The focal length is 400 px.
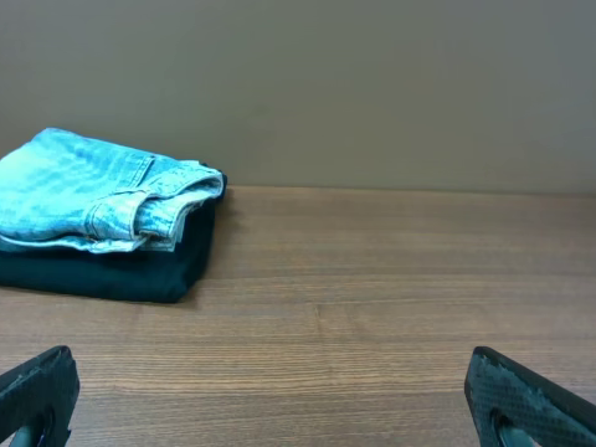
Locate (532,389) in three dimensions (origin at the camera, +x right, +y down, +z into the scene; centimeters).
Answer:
(4.2, 3.0, 7.5)

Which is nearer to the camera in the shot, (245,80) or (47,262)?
(47,262)

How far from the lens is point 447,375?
331mm

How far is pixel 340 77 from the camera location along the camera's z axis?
1.845 ft

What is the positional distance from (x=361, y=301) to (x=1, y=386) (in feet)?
1.175

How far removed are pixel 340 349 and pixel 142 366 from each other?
162 mm

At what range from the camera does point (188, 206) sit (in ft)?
1.311

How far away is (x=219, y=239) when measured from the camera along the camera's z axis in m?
0.483

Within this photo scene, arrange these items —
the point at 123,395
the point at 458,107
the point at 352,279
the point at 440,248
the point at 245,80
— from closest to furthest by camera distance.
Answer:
1. the point at 123,395
2. the point at 352,279
3. the point at 440,248
4. the point at 245,80
5. the point at 458,107

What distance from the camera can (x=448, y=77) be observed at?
0.580 meters

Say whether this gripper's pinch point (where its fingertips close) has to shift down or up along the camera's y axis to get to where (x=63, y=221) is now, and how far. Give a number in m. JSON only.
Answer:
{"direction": "up", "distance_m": 0.036}

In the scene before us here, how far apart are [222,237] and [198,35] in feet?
0.870

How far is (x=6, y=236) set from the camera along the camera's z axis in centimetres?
36.0

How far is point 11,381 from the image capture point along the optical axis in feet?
0.231

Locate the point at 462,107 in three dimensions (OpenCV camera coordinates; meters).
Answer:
(0.242, -0.171, 0.606)

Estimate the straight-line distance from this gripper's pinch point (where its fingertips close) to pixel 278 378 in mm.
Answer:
233

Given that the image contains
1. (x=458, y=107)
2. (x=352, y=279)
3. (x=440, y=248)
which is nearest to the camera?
(x=352, y=279)

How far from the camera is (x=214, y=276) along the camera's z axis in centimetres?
41.7

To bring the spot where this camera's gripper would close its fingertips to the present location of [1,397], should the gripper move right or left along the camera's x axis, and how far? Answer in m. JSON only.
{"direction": "left", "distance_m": 0.045}

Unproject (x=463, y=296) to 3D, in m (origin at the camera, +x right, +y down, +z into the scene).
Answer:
(0.172, 0.076, 0.429)

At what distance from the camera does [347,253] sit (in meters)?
0.479

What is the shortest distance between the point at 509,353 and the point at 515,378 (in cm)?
32.6

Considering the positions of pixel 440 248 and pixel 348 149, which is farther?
pixel 348 149

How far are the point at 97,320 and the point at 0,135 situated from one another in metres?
0.386

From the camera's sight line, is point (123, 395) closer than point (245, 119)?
Yes

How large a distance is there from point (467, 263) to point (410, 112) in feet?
0.797

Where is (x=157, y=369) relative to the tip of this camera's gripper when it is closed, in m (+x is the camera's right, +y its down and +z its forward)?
(-0.103, 0.079, 0.211)
